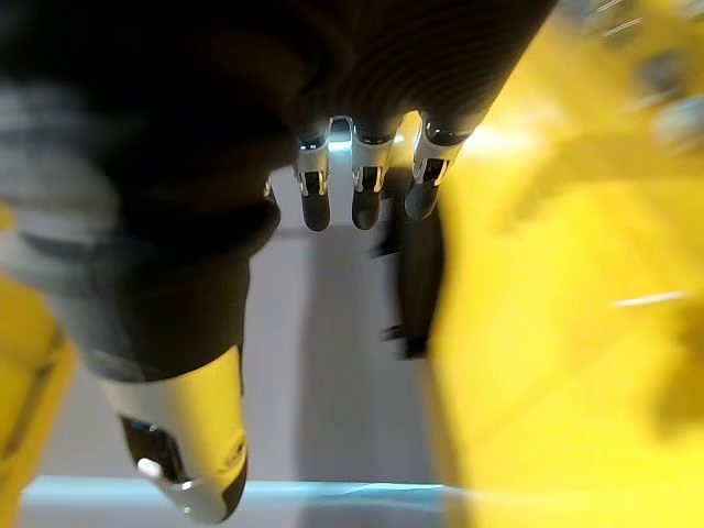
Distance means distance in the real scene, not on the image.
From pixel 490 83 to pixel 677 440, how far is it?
0.724 feet

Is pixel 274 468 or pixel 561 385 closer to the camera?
pixel 561 385

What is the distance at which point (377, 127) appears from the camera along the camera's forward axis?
0.369 feet

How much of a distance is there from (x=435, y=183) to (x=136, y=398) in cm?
12.5

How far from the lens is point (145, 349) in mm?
63

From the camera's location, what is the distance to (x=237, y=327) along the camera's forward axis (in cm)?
7.4

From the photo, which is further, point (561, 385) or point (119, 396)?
point (561, 385)

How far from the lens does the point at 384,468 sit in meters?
0.702

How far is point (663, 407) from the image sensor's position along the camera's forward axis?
0.599 ft

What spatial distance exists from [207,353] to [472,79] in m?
0.076

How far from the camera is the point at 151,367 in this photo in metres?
0.066

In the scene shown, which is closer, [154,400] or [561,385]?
[154,400]

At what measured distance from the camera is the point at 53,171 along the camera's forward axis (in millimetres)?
44

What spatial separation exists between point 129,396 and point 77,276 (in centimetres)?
3.2

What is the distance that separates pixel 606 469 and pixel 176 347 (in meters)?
0.266

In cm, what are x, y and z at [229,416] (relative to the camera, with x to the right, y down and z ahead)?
(-2.8, 3.6, 8.5)

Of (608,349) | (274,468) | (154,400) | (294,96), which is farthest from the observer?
(274,468)

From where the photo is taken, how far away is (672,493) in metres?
0.164

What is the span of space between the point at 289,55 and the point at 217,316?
0.046 metres

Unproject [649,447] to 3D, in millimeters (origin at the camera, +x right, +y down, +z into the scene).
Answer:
(174, 97, 184)

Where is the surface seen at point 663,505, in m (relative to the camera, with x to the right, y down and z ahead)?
(0.168, 0.120, 0.167)

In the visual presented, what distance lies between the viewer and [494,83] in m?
0.068

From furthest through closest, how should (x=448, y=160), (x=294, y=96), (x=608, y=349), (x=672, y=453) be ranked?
(x=608, y=349)
(x=672, y=453)
(x=448, y=160)
(x=294, y=96)
